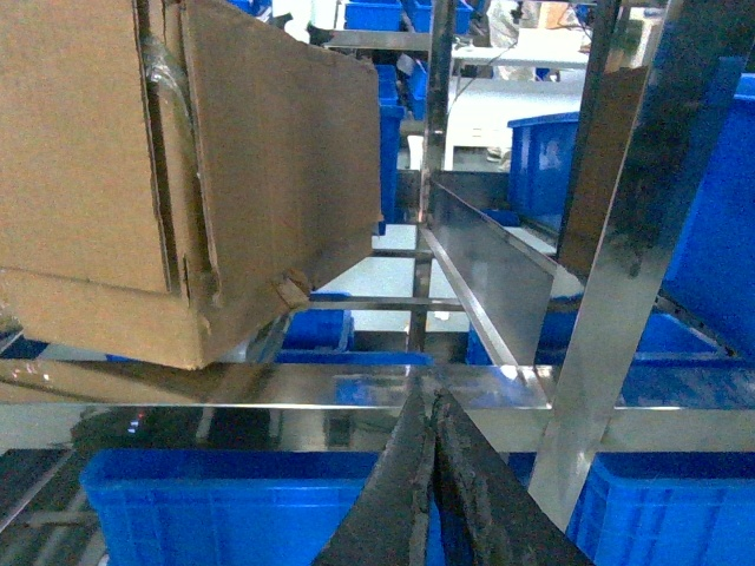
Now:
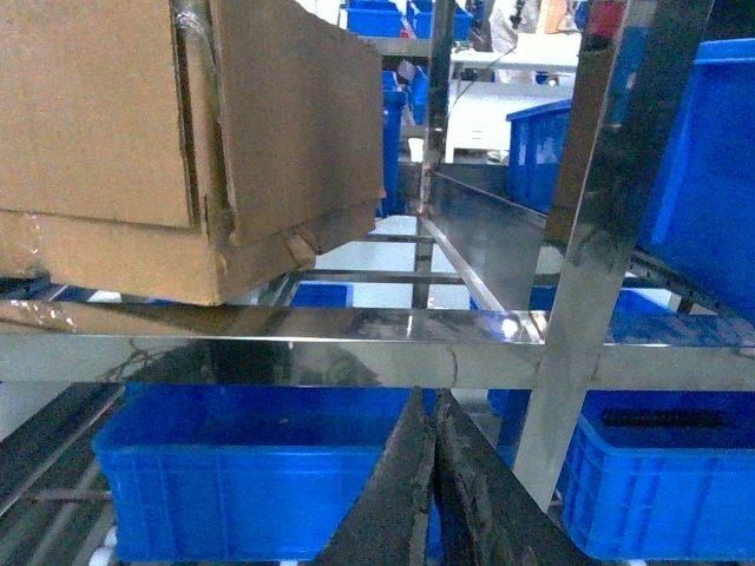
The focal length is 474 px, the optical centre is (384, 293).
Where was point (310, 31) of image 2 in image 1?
[300, 61]
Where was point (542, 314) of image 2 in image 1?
[549, 371]
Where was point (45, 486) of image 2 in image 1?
[36, 509]
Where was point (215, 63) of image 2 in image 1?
[191, 117]
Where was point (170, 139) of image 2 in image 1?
[143, 200]
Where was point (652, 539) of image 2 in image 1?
out of view
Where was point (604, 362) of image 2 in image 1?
[615, 425]
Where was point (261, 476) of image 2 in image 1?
[255, 511]
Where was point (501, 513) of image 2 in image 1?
on the gripper
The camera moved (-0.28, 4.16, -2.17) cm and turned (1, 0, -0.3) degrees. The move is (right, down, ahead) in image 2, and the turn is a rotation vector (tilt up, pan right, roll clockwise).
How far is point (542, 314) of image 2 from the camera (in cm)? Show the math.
In image 1: (549, 371)
Lens distortion: small
With the camera's turn undone = (549, 371) rotated by (-1, 0, 0.3) degrees = (549, 380)
Shift in y = 380 - 314 = 66 px
Pixels from centre = 380 - 293 = 87 px
Depth = (focal length × move down - pixels from centre × move ahead) / shift = (474 × 4.16 - 87 × (-2.17)) / 66 = (1971.84 - (-188.79)) / 66 = 2160.63 / 66 = 32.7 cm
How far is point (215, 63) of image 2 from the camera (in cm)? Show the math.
In image 1: (191, 117)
Lens distortion: small
With the camera's turn undone = (191, 117) rotated by (-1, 0, 0.3) degrees = (193, 125)
Shift in y = 125 - 63 = 62 px
Pixels from centre = 125 - 293 = -168 px
Depth = (focal length × move down - pixels from centre × move ahead) / shift = (474 × 4.16 - (-168) × (-2.17)) / 62 = (1971.84 - 364.56) / 62 = 1607.28 / 62 = 25.9 cm
